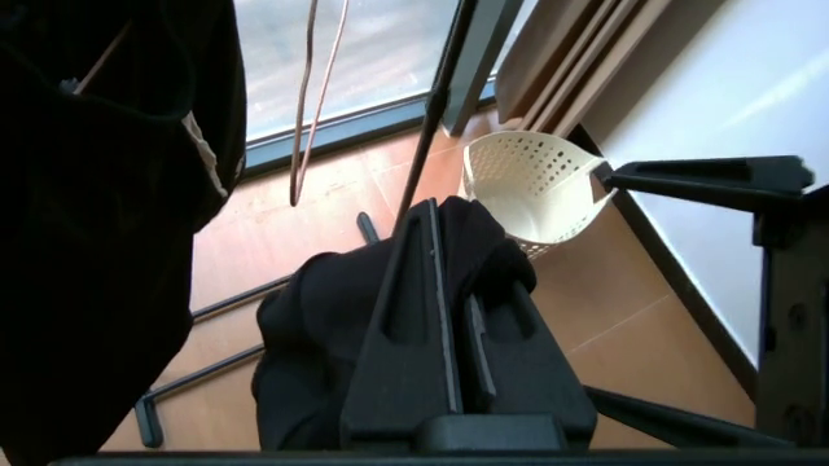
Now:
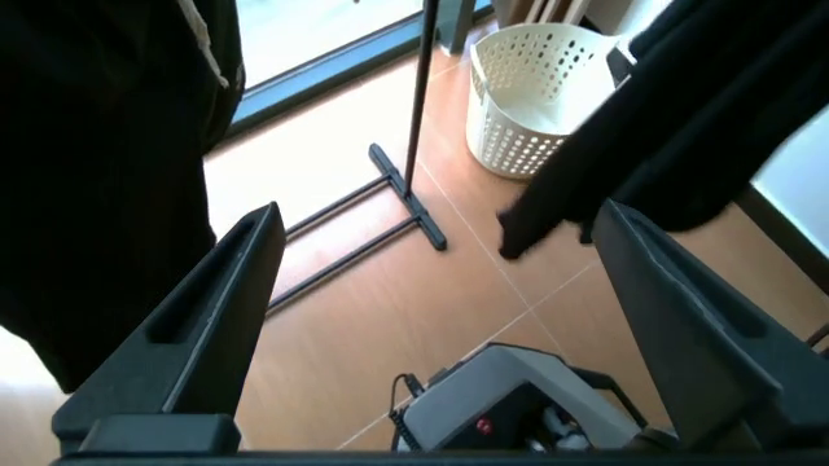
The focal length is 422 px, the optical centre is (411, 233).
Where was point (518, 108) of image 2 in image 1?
[505, 199]
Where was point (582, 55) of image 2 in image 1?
[568, 165]
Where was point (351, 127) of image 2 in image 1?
[345, 192]
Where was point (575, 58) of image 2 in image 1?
[562, 167]
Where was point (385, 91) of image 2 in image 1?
[383, 162]
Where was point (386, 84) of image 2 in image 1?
[385, 156]
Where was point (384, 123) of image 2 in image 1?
[376, 193]
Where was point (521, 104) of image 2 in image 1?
[508, 196]
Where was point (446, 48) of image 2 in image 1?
[447, 130]
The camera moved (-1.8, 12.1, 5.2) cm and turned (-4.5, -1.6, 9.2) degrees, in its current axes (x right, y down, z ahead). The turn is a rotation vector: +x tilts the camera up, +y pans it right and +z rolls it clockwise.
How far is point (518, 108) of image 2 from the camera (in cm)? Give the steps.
Same point in image 1: (505, 199)
Lens distortion: small
Corrected for the turn = (505, 199) rotated by (4.5, 1.6, -9.2) degrees = (509, 149)
Parallax in y = 149 - 108 = 41 px
Pixels from centre = 149 - 233 = -84 px
Depth = (focal length * move down - pixels from centre * move ahead) / parallax = (422 * 12.1 - (-84) * 5.2) / 41 = (5106.2 - (-436.8)) / 41 = 5543 / 41 = 135.2 cm
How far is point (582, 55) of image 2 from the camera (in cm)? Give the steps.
Same point in image 1: (568, 165)
Lens distortion: small
Corrected for the turn = (568, 165) rotated by (4.5, 1.6, -9.2) degrees = (569, 104)
Parallax in y = 104 - 55 = 49 px
Pixels from centre = 104 - 233 = -129 px
Depth = (focal length * move down - pixels from centre * move ahead) / parallax = (422 * 12.1 - (-129) * 5.2) / 49 = (5106.2 - (-670.8)) / 49 = 5777 / 49 = 117.9 cm
